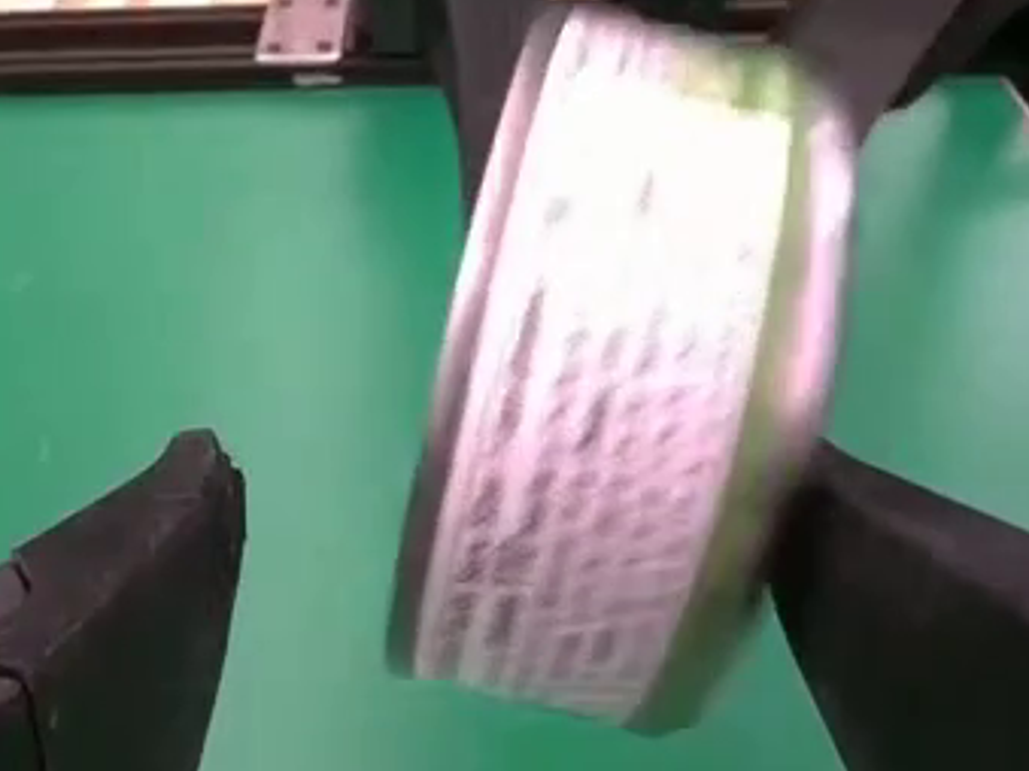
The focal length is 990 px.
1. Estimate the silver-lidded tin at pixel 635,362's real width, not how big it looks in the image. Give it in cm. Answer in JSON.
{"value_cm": 3.5}
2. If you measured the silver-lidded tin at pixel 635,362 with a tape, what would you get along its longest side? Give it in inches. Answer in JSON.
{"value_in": 2.9}
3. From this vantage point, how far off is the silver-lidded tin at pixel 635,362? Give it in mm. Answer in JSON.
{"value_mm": 89}
